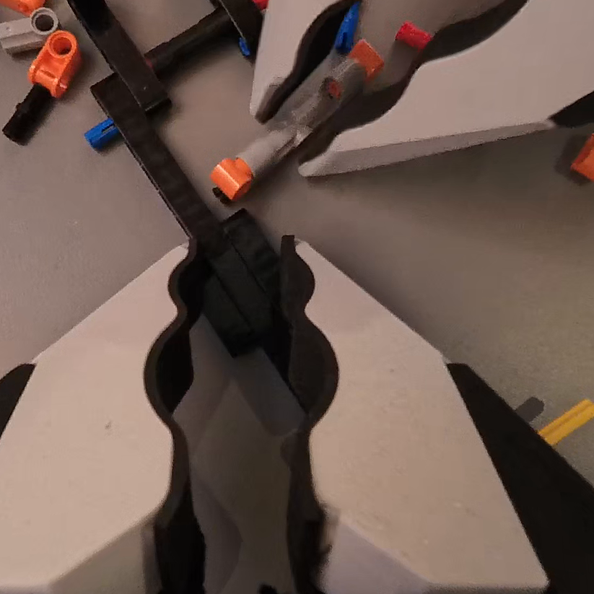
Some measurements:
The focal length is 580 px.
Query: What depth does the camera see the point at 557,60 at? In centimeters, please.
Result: 10.2 cm.
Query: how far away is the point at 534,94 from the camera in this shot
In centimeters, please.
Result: 10.7 cm.
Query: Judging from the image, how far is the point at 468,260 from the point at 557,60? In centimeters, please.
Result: 7.2 cm.
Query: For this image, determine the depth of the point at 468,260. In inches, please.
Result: 6.6 in.
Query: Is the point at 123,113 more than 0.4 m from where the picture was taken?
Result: No.
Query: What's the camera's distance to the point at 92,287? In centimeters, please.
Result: 14.6 cm.
